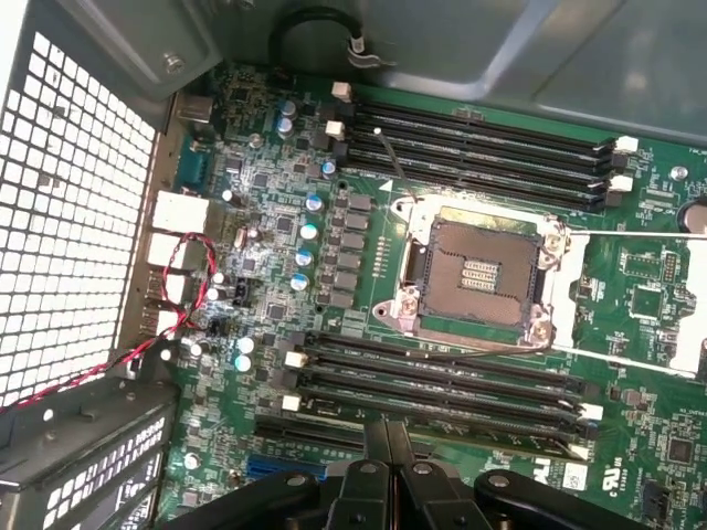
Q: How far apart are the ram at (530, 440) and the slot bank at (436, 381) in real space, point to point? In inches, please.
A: 2.2 inches
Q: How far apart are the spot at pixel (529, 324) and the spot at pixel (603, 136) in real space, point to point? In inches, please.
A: 4.4 inches
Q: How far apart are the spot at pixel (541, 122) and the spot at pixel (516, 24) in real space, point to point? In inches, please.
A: 3.0 inches
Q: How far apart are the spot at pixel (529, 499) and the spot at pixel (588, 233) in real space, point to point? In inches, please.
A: 6.3 inches
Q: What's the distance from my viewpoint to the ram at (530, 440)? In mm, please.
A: 219 millimetres
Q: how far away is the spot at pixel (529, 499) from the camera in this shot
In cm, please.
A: 9.2 centimetres
